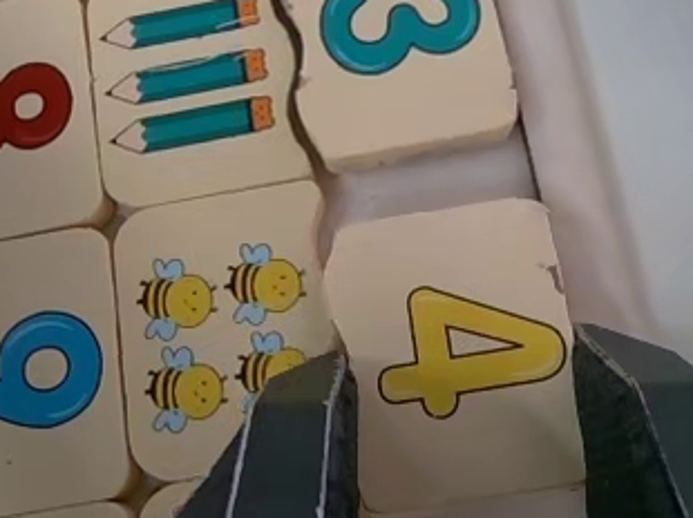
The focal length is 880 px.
1. Quick check: how far is pixel x=95, y=79 from pixel x=61, y=400? I need it in centimetres.
~4.5 cm
2. Identify whichever of pixel x=640, y=14 and pixel x=557, y=304 lies farther from the camera.
pixel x=640, y=14
3. Could you estimate how far pixel x=61, y=400 is from the camera? I need it in centimetres.
~11.1 cm
4. is pixel x=95, y=79 closer than 24 cm to the camera
Write 1 for yes and 0 for no.
1
5. How far does pixel x=506, y=10 sit from pixel x=640, y=14? I need it in centimetres.
~2.0 cm
6. Is pixel x=410, y=14 less than 29 cm out from the lens? Write 1 for yes and 0 for no.
1
7. i need the depth for pixel x=367, y=315
I need it in centimetres.
~10.2 cm
8. need distance pixel x=410, y=14 to pixel x=557, y=304
I need it in centimetres.
~4.6 cm
